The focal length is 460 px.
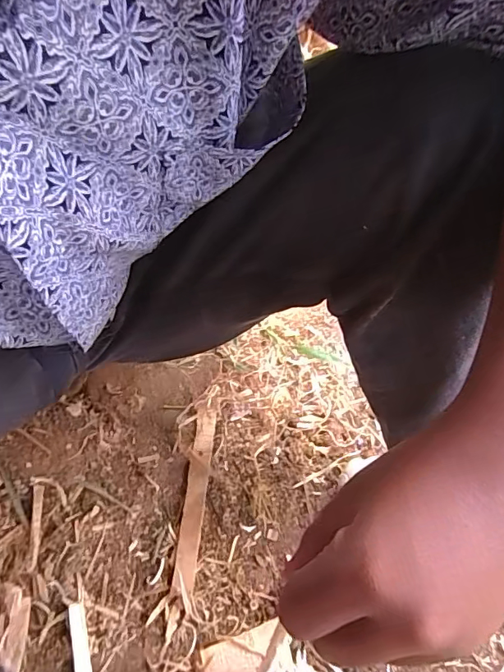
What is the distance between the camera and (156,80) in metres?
0.214

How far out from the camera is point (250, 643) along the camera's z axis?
16.71 inches

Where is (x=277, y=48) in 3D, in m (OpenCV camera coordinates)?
(0.013, -0.145, 0.233)

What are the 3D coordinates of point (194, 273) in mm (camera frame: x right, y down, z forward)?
(-44, -49, 356)

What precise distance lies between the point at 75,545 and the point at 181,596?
4.61 inches

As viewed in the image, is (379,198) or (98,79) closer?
(98,79)

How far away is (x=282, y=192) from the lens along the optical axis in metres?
0.300

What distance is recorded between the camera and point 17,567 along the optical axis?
445 mm

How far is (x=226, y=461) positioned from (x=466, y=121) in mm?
410

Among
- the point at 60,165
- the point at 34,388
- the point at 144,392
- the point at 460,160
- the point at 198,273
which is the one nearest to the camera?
the point at 60,165

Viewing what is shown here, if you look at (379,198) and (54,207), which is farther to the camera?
(379,198)

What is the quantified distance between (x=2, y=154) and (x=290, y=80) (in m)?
0.165

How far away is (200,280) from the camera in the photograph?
1.179 feet

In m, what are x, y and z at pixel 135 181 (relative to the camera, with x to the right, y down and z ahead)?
(-0.064, -0.084, 0.251)

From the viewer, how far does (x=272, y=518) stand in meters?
0.506

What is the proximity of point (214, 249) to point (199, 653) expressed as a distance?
14.38 inches

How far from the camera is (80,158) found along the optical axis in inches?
8.70

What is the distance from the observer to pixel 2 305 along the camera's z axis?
0.263 metres

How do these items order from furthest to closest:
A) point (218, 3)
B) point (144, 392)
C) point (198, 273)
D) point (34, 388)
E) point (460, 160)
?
point (144, 392), point (34, 388), point (198, 273), point (460, 160), point (218, 3)

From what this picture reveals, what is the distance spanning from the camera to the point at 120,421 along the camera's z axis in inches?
20.95

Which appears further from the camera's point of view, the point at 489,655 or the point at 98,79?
the point at 489,655

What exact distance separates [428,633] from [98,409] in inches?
17.31

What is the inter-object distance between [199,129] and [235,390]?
1.194ft
